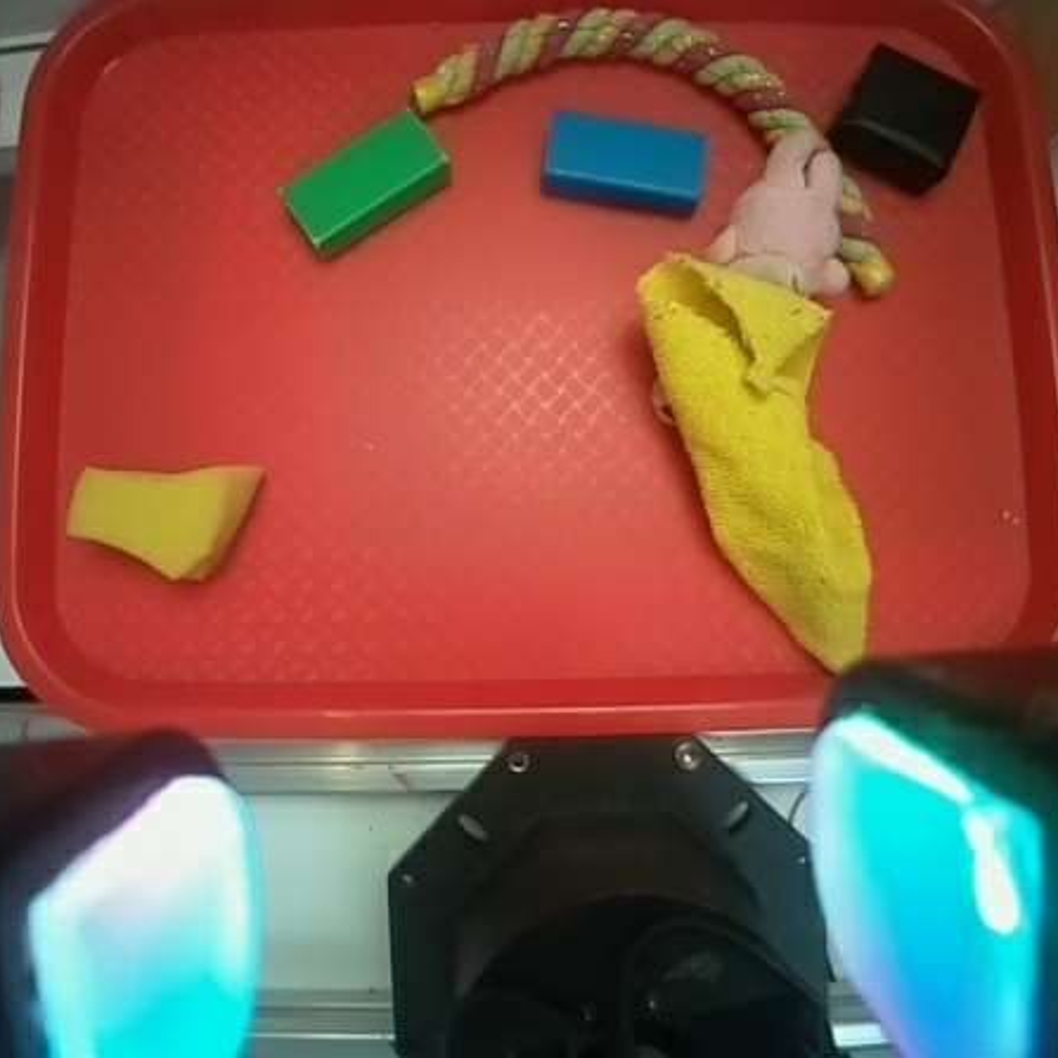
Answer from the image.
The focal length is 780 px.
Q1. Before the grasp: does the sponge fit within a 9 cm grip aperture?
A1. Yes.

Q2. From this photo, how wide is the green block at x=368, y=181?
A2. 3.2 cm.

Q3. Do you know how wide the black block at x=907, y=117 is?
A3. 4.7 cm.

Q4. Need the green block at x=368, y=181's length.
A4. 6.1 cm.

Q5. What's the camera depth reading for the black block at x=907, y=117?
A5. 29.2 cm.

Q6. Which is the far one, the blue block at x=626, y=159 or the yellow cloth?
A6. The blue block.

